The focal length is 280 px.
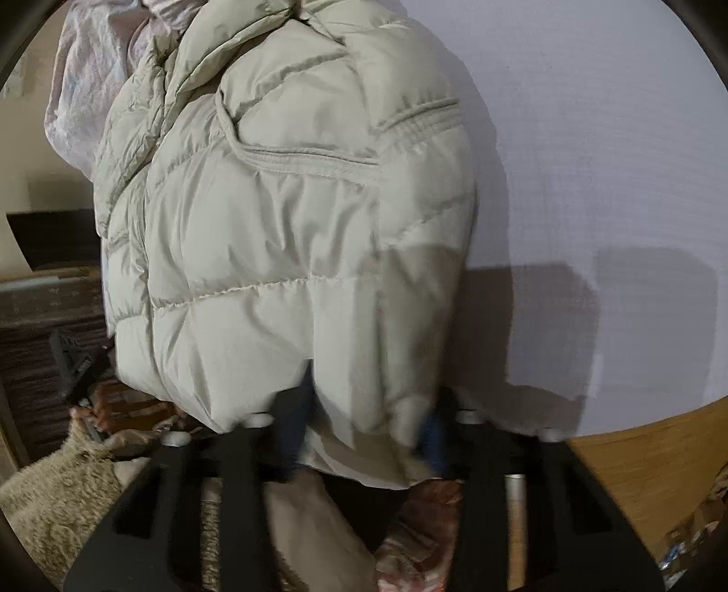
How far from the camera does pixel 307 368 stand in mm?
99

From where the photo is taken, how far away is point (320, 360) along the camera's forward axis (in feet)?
0.296

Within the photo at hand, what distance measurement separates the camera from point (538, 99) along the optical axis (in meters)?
0.072

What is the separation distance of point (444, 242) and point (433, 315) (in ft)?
0.071

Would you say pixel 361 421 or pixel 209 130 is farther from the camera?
pixel 209 130

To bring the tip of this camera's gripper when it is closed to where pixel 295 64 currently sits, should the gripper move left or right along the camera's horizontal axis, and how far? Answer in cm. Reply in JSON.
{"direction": "left", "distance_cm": 2.9}

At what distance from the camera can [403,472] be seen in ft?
0.288

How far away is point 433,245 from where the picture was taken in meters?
0.076

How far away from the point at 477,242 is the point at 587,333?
5.2cm

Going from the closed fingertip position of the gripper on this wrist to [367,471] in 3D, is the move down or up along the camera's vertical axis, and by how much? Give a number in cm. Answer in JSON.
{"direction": "down", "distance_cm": 2.4}

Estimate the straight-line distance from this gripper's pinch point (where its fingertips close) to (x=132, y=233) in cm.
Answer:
25.0

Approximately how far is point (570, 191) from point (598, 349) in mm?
56

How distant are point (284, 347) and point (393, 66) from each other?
113mm

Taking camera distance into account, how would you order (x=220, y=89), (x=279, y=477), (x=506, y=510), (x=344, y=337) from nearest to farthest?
(x=506, y=510)
(x=279, y=477)
(x=344, y=337)
(x=220, y=89)

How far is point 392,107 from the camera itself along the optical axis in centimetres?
7.1

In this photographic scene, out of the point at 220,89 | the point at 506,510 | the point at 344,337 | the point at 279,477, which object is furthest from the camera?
the point at 220,89

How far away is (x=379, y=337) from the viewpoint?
8.1 cm

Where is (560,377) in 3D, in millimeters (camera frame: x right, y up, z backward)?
(71, -28, -79)

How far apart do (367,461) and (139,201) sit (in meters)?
0.275

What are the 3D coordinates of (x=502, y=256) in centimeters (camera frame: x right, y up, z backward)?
(4.9, 1.5, -8.8)

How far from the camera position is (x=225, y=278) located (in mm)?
120

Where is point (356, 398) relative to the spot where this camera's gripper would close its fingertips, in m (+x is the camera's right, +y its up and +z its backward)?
(-0.003, 0.007, 0.049)

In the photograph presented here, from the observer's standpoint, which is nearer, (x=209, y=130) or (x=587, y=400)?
(x=587, y=400)

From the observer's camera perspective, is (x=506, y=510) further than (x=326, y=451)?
No

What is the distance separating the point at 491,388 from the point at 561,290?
0.145 ft

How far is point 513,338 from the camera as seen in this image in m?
0.089

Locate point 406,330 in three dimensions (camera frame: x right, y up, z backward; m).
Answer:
(0.013, -0.009, -0.078)
